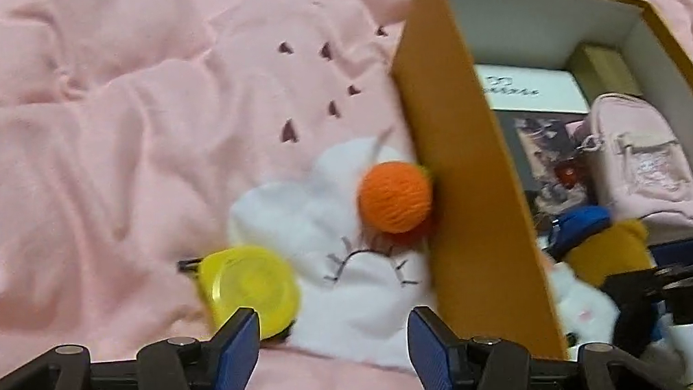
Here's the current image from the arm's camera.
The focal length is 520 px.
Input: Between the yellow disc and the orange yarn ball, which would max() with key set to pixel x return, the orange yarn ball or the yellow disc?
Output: the orange yarn ball
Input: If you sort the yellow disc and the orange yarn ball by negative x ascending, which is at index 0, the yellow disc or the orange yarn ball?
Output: the orange yarn ball
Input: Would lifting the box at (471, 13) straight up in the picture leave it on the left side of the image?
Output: no
